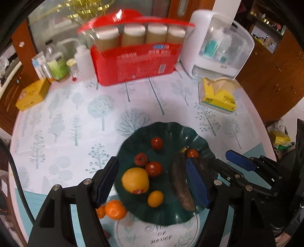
Quick one: the dark red lychee at pixel [141, 159] or the dark green scalloped plate at pixel [197, 138], which is farther out from the camera? Tell me briefly. The dark green scalloped plate, by depth.
Quick one: the white appliance at pixel [218, 47] or the yellow-orange fruit at pixel [135, 180], which is farther out from the camera? Tell me briefly. The white appliance, by depth.
Quick one: the blackened banana at pixel [180, 182] or the yellow tissue box at pixel [218, 96], which is farther out from the camera? Tell me briefly. The yellow tissue box, by depth.
Quick one: pixel [109, 144] or pixel [191, 203], which is farther out from the camera? Tell me briefly. Pixel [109, 144], by depth.
Quick one: pixel [127, 106] or pixel [107, 62], which is farther out from the camera? Tell me briefly. Pixel [127, 106], by depth.
what is distance of pixel [135, 63] to the camera
Tell me briefly. 12.0 inches.
What's the distance from my viewpoint to pixel [95, 71]? Tell me briefly. Roughly 11.6 inches from the viewpoint.
Depth of pixel [200, 54] from the viewer? Tell me briefly. Close to 12.3 inches.
